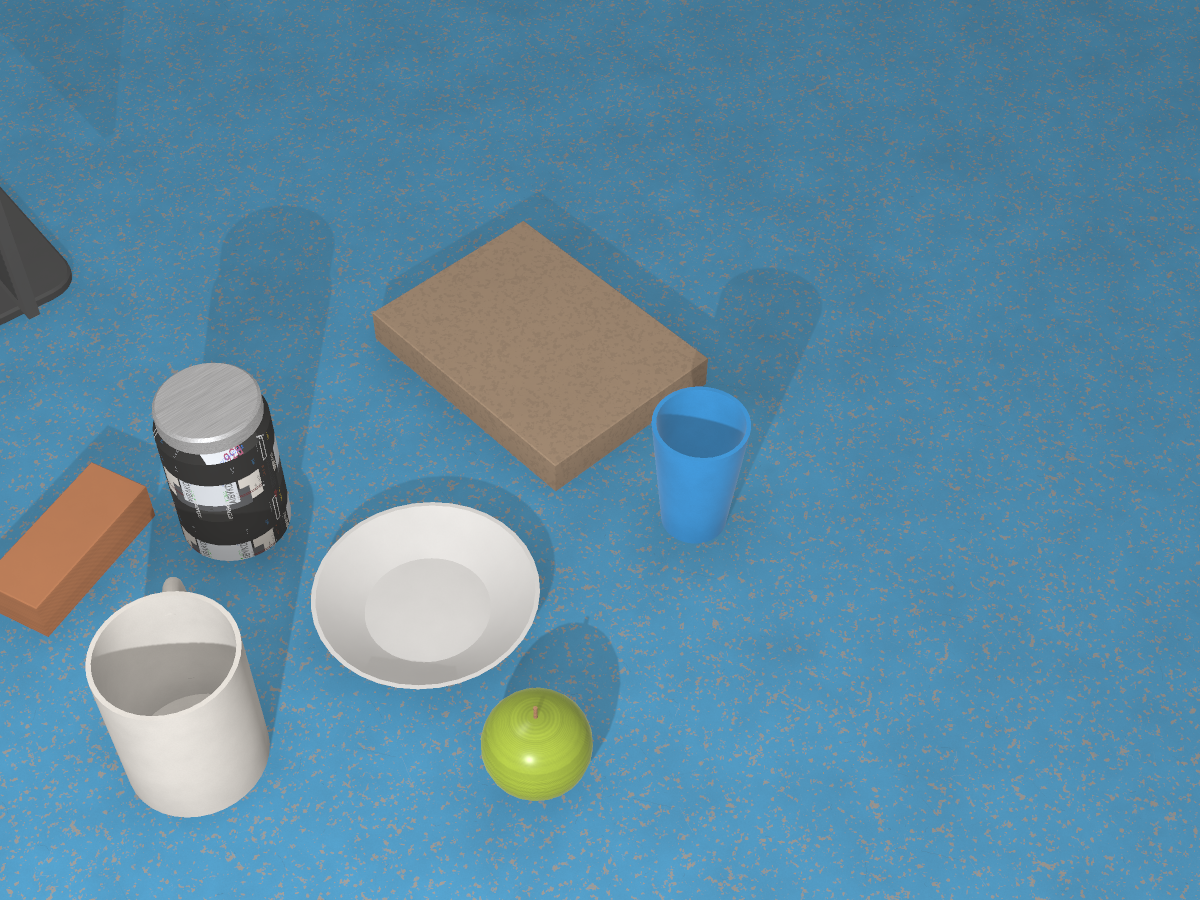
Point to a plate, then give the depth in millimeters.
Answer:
(425, 595), 1111 millimeters

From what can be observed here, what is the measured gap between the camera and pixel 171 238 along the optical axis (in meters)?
1.34

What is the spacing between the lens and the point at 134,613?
0.98 meters

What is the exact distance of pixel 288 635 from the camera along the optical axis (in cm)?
109.4

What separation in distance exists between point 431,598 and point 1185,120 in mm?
806

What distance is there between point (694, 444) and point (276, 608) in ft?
0.99

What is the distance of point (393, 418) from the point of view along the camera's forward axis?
3.994ft

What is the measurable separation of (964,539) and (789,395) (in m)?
0.17

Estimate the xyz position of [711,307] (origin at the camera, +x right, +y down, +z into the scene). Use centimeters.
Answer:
(8.7, -11.1, 129.4)

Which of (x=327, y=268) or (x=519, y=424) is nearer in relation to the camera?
(x=519, y=424)

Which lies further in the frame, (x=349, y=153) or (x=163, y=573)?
(x=349, y=153)

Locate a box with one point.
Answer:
(71, 547)

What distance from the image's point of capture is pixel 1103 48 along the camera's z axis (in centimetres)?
151.3

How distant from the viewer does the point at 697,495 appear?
109.6cm

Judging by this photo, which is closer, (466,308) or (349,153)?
(466,308)

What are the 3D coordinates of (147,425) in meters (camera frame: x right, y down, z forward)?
(-0.330, -0.018, 1.211)

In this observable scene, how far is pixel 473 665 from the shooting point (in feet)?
3.48

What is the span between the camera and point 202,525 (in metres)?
1.10

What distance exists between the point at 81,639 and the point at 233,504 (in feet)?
0.44
